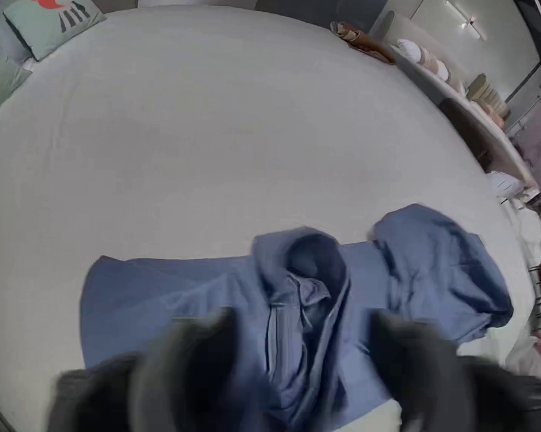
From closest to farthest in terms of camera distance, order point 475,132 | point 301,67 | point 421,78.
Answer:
point 301,67 → point 475,132 → point 421,78

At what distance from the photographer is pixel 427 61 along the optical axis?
5.472ft

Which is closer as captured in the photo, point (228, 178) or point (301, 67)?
point (228, 178)

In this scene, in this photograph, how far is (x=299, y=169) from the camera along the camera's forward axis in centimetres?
22.6

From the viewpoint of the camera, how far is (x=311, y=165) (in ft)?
0.768

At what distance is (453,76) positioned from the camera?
1830mm

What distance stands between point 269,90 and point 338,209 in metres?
0.221

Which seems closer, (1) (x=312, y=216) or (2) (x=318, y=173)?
(1) (x=312, y=216)

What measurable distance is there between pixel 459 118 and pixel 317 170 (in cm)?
180.6

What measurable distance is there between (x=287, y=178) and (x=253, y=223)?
2.53 inches

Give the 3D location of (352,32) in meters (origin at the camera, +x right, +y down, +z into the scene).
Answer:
(0.319, -0.820, 0.668)

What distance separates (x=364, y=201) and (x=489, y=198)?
1.739 ft

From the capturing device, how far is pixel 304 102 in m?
0.303

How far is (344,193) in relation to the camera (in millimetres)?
224

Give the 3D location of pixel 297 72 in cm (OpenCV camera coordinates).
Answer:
(4.4, -28.6, 36.4)

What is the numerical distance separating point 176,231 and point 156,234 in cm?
1.6

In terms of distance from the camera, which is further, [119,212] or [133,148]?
[133,148]

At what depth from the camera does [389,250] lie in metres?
0.196

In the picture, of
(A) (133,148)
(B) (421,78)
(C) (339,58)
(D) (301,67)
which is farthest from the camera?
(B) (421,78)

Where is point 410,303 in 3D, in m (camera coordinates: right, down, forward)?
(0.136, 0.089, 0.170)

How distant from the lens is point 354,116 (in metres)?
0.326

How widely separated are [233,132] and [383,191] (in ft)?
0.644

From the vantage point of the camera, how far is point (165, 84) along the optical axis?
0.257 meters
